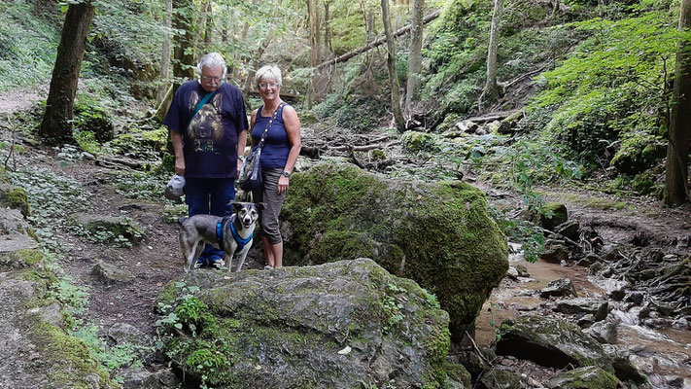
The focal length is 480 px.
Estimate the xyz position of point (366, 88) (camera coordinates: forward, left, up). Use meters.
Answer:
(24.94, -1.12, 5.51)

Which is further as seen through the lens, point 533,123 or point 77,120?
point 533,123

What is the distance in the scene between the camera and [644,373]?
16.5ft

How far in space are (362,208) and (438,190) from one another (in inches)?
32.7

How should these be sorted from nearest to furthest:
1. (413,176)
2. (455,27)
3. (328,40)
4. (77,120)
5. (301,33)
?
1. (413,176)
2. (77,120)
3. (455,27)
4. (328,40)
5. (301,33)

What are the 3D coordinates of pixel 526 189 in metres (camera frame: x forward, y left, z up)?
(6.66, -2.53, 0.07)

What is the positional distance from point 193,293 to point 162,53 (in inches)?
616

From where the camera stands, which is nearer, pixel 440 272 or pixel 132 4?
pixel 440 272

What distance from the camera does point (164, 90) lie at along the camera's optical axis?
59.8 feet

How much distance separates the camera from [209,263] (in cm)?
486

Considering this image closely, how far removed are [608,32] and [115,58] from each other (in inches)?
684

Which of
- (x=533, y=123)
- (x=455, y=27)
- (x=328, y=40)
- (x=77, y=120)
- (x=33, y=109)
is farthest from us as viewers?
(x=328, y=40)

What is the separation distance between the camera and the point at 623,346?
18.7 ft

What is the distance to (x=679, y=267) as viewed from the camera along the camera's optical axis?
24.6 feet

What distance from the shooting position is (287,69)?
106ft

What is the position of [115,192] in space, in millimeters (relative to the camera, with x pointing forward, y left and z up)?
(7492, 3619, 38)

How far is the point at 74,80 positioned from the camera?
855 cm

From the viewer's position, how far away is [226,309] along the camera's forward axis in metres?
3.08

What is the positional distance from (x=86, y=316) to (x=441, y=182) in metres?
3.57

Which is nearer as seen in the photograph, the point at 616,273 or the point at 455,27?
the point at 616,273

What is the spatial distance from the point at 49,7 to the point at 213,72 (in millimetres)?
19598

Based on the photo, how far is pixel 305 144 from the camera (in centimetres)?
1448

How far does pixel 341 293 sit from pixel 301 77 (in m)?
25.1
